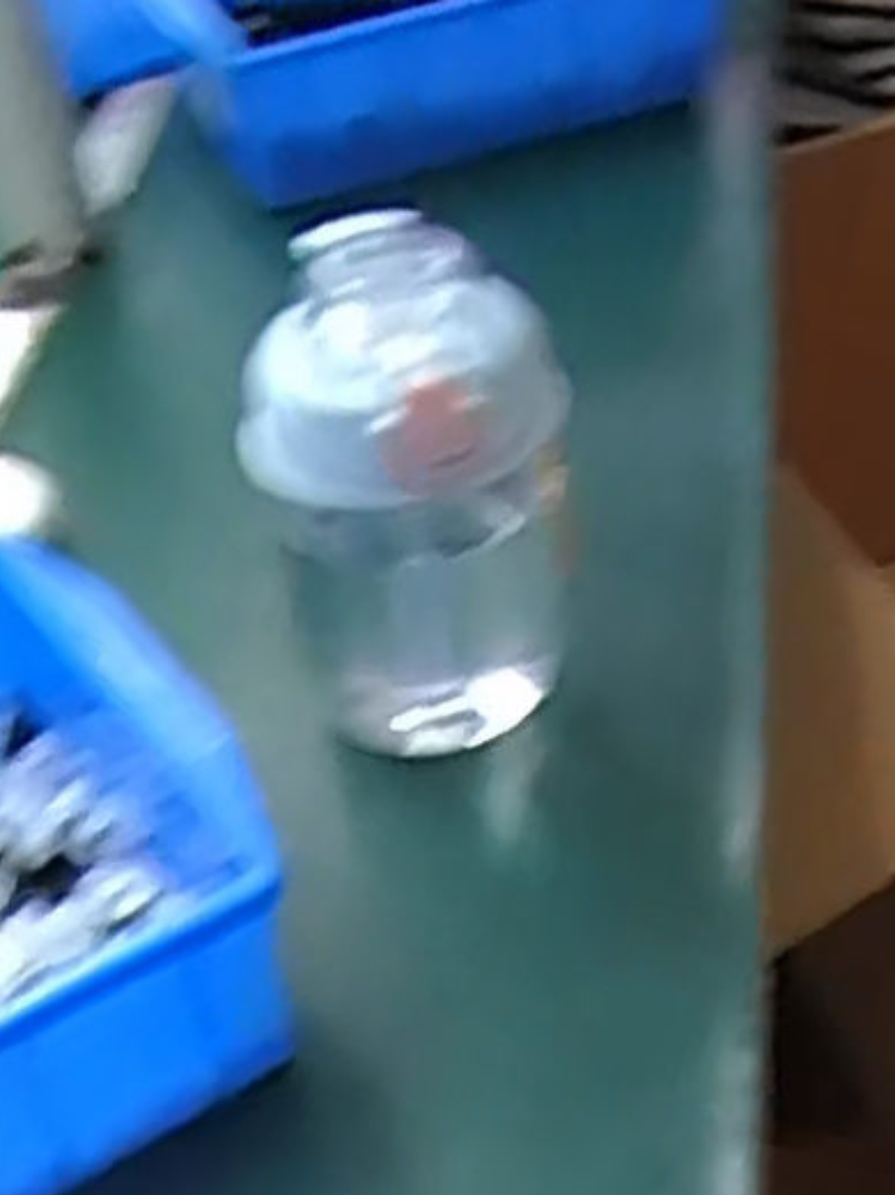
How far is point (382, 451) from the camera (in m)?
0.467
